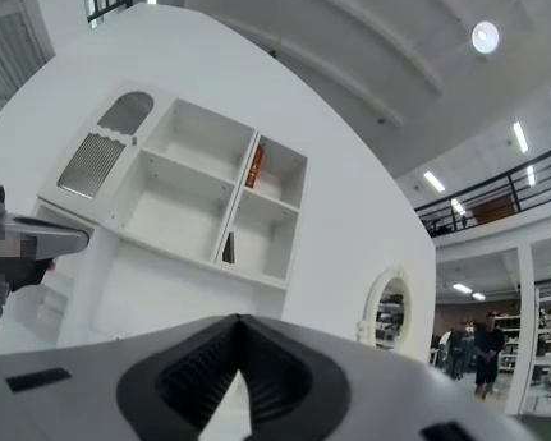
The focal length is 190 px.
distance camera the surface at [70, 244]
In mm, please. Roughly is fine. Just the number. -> 139
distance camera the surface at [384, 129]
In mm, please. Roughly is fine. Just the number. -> 4665
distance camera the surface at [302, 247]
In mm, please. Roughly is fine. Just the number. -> 1052
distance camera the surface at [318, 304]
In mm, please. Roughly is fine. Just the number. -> 1011
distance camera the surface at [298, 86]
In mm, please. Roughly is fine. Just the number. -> 1510
